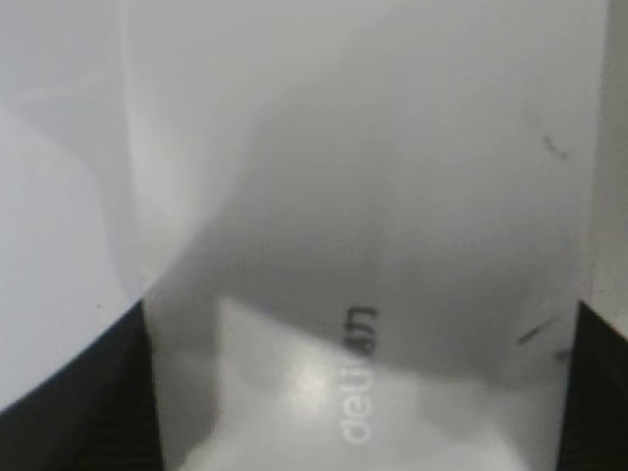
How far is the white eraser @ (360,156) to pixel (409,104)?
0.9 centimeters
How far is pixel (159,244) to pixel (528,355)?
5.4 centimeters
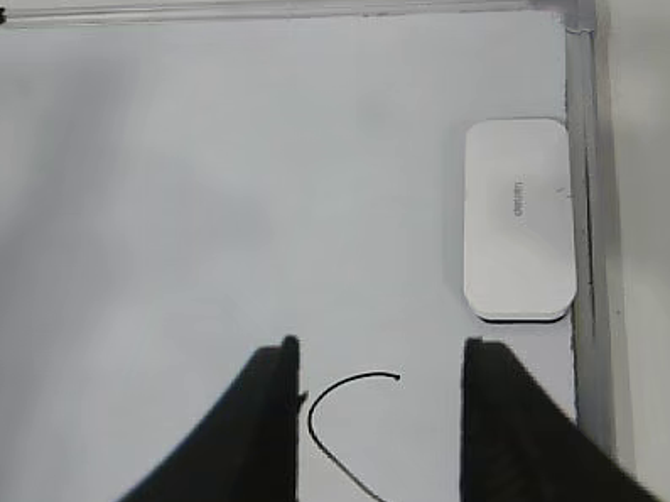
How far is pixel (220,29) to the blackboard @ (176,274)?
20.7 centimeters
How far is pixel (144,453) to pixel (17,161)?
24.6 centimeters
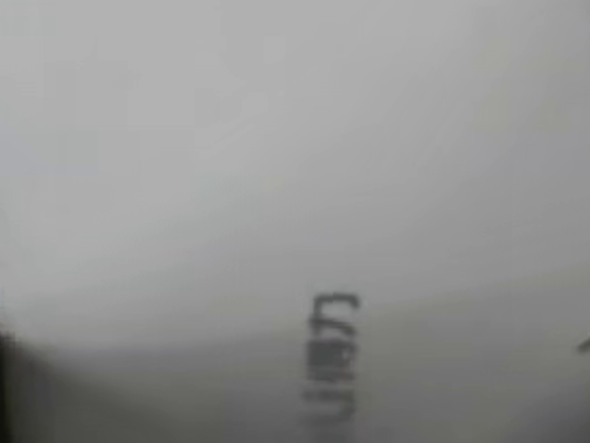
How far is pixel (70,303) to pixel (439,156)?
3.5 centimeters
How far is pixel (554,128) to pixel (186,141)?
3.1 centimeters
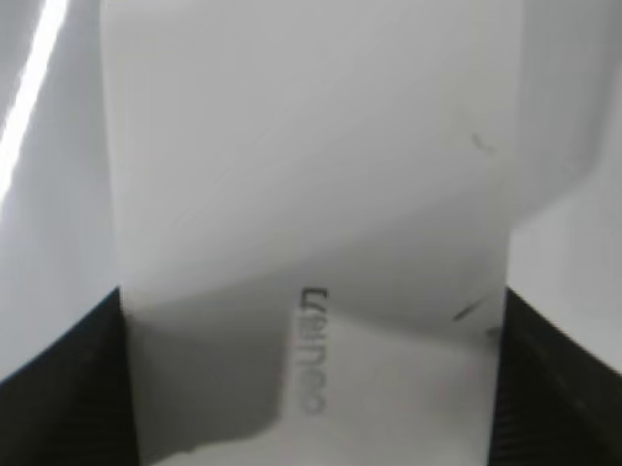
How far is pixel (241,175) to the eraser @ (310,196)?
1.1 centimeters
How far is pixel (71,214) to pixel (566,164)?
16.9 centimeters
